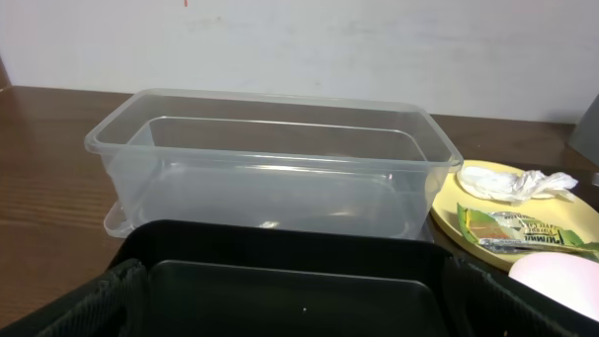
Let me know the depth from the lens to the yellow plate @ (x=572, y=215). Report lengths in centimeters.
36.2cm.

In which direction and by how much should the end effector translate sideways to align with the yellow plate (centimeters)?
31.9cm right.

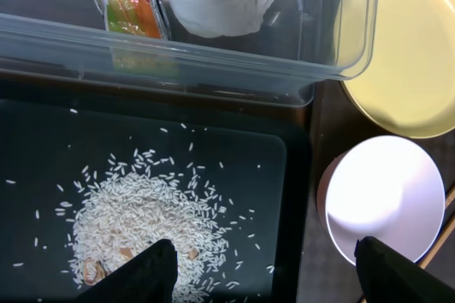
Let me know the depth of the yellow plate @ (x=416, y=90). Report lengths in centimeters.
30.1cm.

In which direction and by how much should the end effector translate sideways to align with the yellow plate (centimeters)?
16.7cm right.

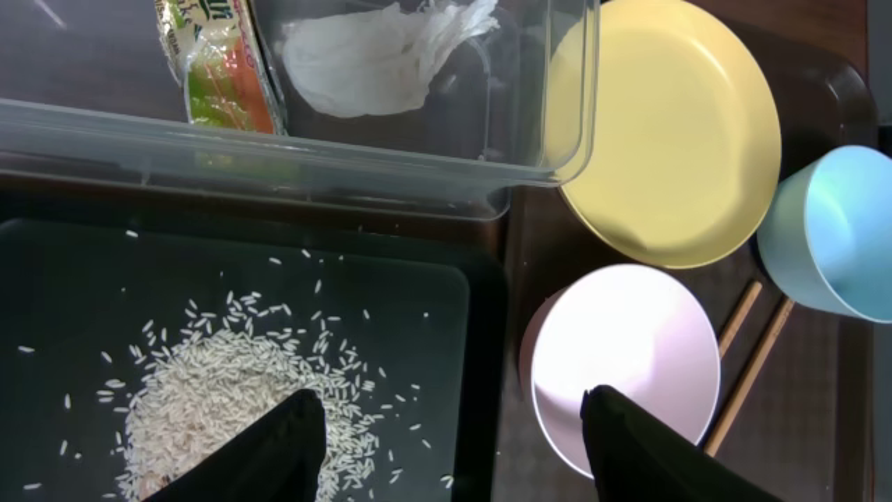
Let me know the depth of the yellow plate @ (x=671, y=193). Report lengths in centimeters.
31.6cm.

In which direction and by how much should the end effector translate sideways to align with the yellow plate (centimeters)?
15.6cm right.

